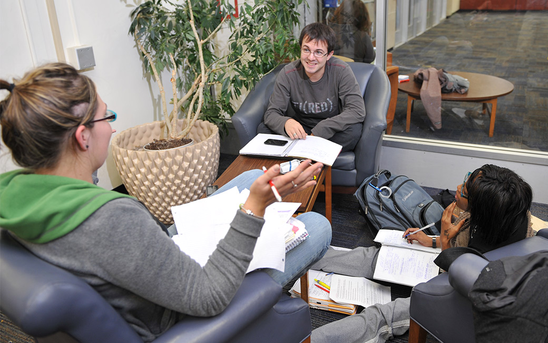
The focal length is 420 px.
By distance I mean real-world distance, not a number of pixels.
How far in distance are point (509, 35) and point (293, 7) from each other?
1.48m

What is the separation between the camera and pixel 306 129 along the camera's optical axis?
2938mm

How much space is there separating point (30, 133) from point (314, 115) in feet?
7.07

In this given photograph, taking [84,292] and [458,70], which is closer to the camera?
[84,292]

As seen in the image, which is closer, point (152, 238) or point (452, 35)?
point (152, 238)

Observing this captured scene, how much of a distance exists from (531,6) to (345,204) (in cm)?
174

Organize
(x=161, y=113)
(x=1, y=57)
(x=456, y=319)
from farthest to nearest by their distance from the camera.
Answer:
(x=161, y=113), (x=1, y=57), (x=456, y=319)

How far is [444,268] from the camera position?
1484 mm

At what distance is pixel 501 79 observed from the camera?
2.95m

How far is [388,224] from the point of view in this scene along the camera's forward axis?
2.43 meters

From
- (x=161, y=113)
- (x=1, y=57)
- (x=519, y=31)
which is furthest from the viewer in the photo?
(x=161, y=113)

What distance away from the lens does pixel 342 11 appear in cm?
324

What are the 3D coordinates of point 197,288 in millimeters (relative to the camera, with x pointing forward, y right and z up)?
(1027, -185, -284)

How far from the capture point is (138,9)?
3.06 m

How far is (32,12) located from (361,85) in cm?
212

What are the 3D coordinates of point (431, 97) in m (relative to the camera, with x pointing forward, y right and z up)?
(3.19, 1.19, 0.56)

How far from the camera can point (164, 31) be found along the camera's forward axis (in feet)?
10.1

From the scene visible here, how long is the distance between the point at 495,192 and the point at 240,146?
261 centimetres

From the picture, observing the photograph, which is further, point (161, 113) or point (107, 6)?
point (161, 113)

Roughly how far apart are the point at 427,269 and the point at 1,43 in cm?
253

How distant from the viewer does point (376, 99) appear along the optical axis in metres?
2.82

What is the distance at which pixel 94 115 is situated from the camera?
1.01 metres

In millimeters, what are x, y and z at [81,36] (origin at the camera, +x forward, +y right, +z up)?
(2678, -1218, 857)
